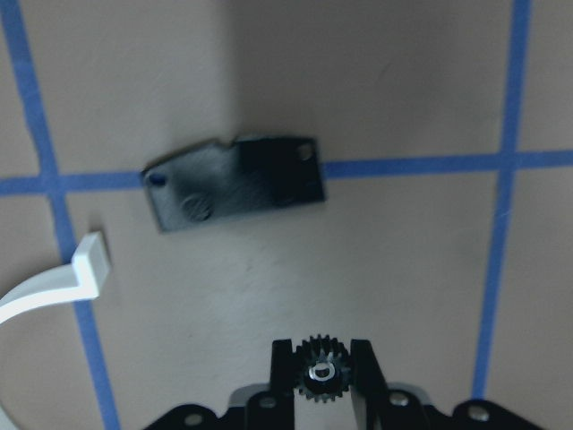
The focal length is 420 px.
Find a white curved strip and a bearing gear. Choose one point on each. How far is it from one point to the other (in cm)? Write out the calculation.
White curved strip: at (76, 281), depth ~ 20.9 cm
Bearing gear: at (323, 358), depth ~ 14.3 cm
Gap across the image ~ 12.0 cm
Depth gap = 20.9 - 14.3 = 6.6 cm
Distance = sqrt(gap across the image**2 + depth gap**2) = sqrt(12.0**2 + 6.6**2) = 13.7 cm
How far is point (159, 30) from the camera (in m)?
0.19
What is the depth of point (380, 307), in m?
0.26
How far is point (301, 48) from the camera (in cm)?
20.2
